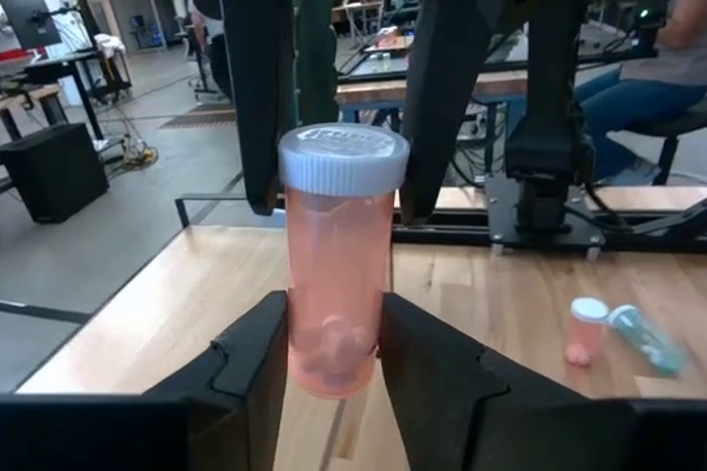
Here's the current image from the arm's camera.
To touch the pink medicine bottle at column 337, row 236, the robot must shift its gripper 0 centimeters to the left, 3 centimeters up and 1 centimeter back.
